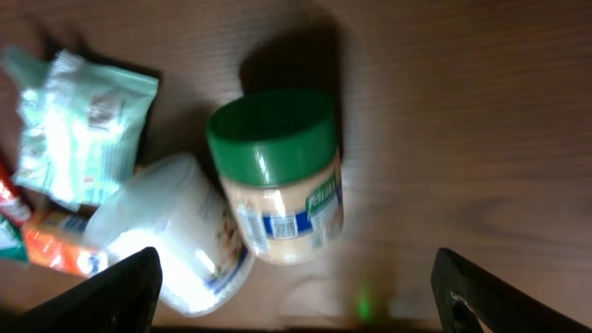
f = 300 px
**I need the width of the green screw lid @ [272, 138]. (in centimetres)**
6.1 cm

